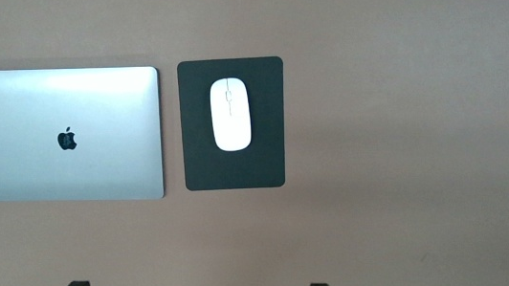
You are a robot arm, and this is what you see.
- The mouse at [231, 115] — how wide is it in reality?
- Approximately 2.2 inches.
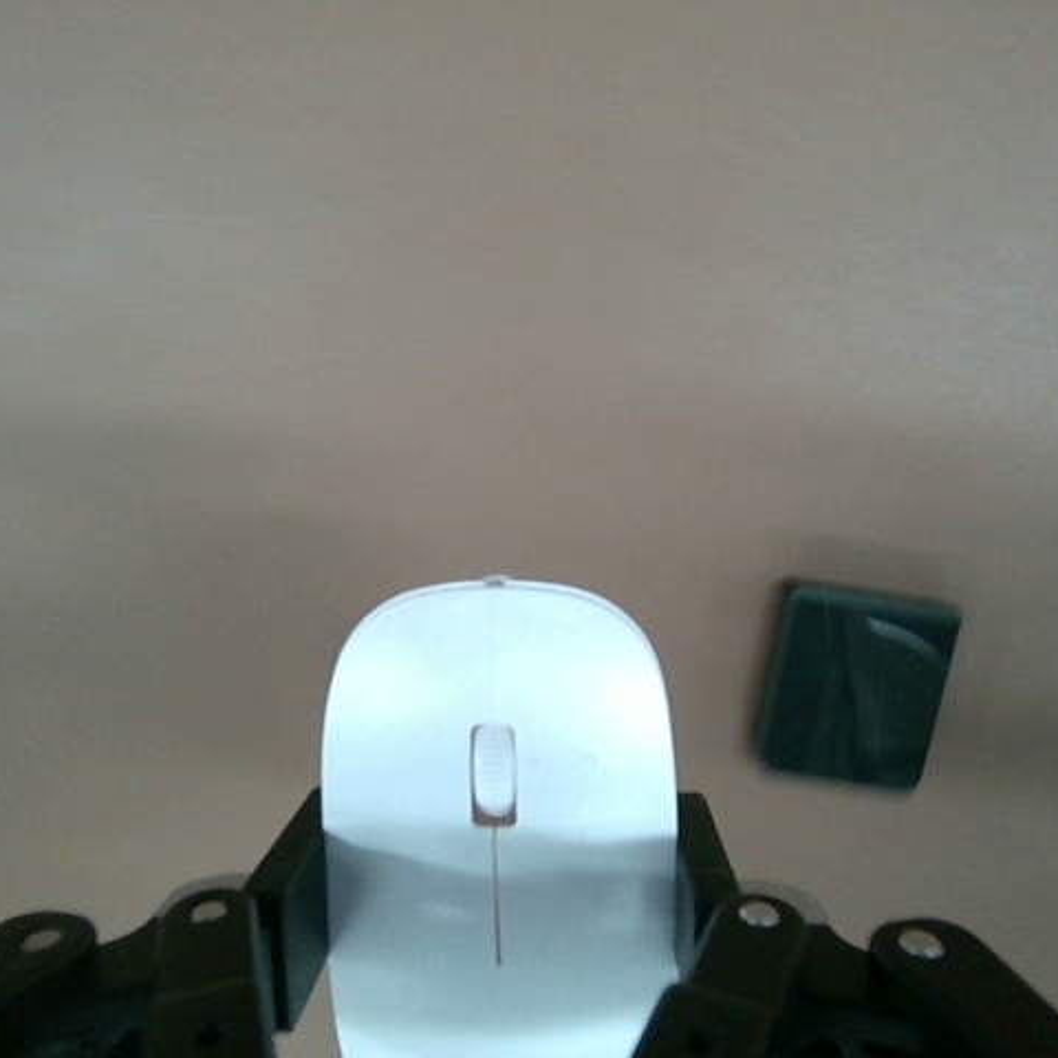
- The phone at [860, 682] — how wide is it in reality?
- Approximately 3.0 inches.
